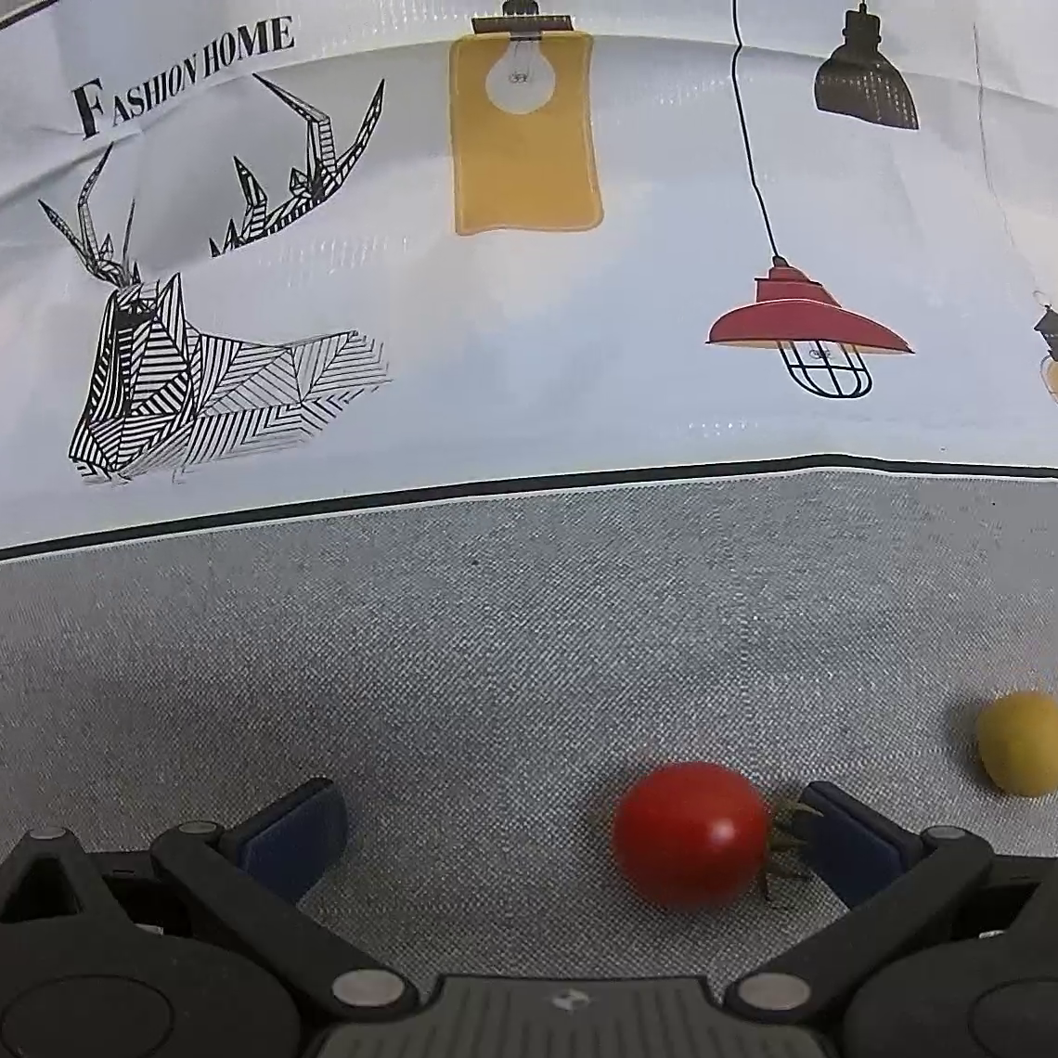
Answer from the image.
Judging by the image, how wide do you think the red cherry tomato is? In centimetres, please. Leave out the unit.

3.1

So how far away from us is the yellow-green fruit in this picture? In centimetres, please. Leave out the unit.

14.0

How far apart, point to point, are the yellow-green fruit at pixel column 1024, row 735 and the red cherry tomato at pixel column 694, row 822? In centimetres, please. Leave out the unit.

8.7

How far does the camera sit from the red cherry tomato? In centimetres, please. Leave out the unit.

12.8

